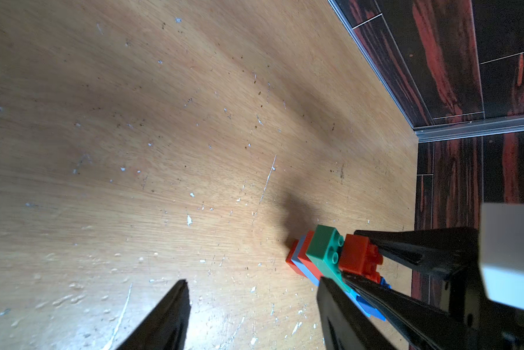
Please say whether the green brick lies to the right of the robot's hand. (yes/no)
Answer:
Yes.
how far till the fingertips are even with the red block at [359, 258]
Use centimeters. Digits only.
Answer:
6.3
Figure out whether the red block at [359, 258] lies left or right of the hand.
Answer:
right
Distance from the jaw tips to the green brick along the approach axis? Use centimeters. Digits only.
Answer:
7.6
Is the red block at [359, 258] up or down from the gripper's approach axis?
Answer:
down
